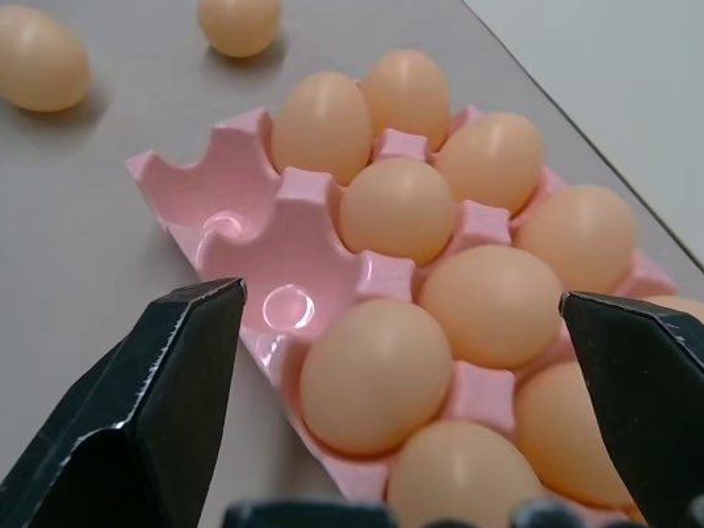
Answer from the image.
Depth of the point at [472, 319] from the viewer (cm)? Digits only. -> 14.7
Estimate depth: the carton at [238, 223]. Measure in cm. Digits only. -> 19.3
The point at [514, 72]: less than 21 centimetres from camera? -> no
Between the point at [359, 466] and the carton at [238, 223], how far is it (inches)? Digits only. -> 4.0
